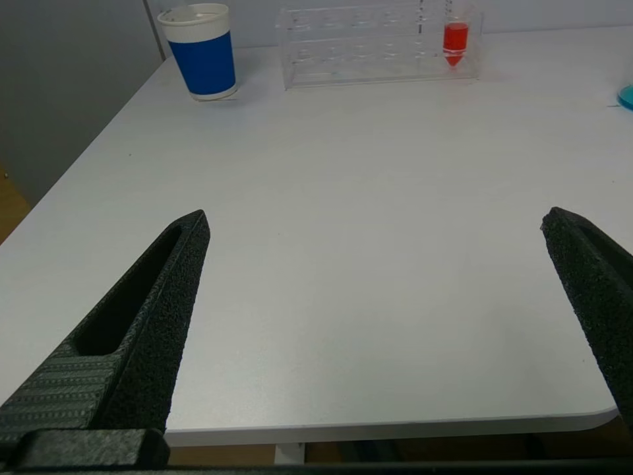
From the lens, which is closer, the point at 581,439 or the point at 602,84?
the point at 581,439

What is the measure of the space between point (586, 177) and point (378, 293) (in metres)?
0.212

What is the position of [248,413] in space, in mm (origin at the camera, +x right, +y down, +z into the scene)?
(-34, 90, 221)

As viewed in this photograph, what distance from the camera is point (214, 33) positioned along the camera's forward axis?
474 mm

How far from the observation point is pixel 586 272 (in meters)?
0.096

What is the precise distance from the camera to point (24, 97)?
84.3 cm

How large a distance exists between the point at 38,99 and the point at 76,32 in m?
0.195

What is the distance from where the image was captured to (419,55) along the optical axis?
528 millimetres

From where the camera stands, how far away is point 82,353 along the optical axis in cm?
7.9

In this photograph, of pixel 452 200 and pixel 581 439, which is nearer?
pixel 581 439

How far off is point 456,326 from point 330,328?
74mm

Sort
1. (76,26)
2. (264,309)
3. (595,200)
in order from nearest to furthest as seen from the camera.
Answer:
1. (264,309)
2. (595,200)
3. (76,26)

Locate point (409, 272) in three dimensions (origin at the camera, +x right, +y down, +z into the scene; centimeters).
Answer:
(6.3, 2.4, 28.0)

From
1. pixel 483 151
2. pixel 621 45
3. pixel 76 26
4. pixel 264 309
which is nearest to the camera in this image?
pixel 264 309

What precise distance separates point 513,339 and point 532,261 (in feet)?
0.219

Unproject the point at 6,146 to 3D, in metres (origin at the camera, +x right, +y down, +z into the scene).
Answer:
(-0.653, -0.192, 0.941)

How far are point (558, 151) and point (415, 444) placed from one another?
0.950ft

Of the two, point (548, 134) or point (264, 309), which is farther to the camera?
point (548, 134)

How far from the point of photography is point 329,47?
56.5cm

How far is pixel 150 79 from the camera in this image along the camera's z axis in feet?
1.974

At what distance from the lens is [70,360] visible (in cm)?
7.6

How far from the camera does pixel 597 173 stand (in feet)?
1.103
